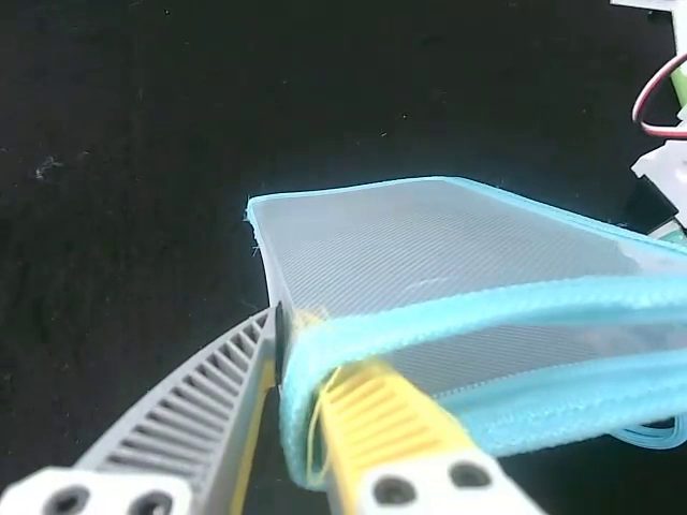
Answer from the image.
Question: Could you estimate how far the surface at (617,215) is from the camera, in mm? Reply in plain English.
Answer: Measured from the camera, the surface at (617,215) is 312mm away.

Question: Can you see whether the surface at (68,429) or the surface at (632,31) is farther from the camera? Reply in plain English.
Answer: Of the surface at (68,429) and the surface at (632,31), the more remote from the camera is the surface at (632,31).

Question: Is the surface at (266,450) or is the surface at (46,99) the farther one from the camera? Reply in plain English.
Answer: Of the surface at (266,450) and the surface at (46,99), the one sitting further away is the surface at (46,99).

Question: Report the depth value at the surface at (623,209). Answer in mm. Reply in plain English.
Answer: Seen from the camera, the surface at (623,209) lies at a depth of 313mm.

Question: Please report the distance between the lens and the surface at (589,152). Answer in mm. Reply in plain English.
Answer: The distance between the lens and the surface at (589,152) is 334mm.

